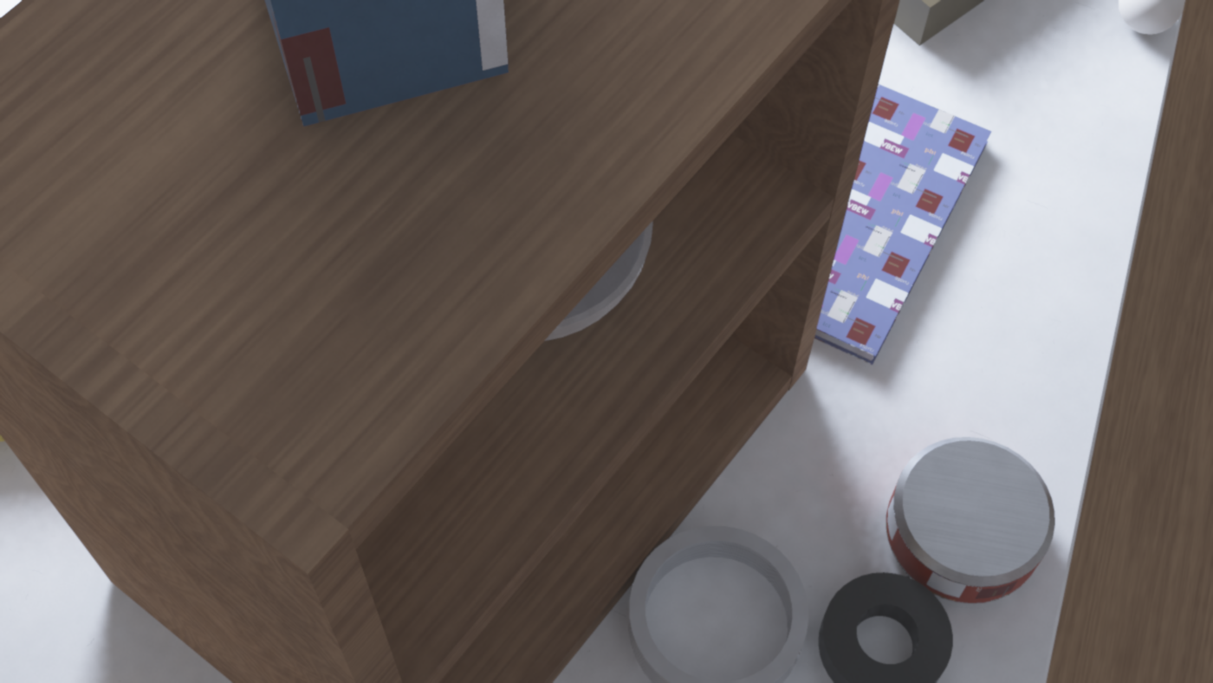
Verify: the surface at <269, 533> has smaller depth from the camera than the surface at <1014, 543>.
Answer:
Yes
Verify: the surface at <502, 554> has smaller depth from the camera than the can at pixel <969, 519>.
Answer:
Yes
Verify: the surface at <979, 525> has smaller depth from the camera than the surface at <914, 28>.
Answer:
Yes
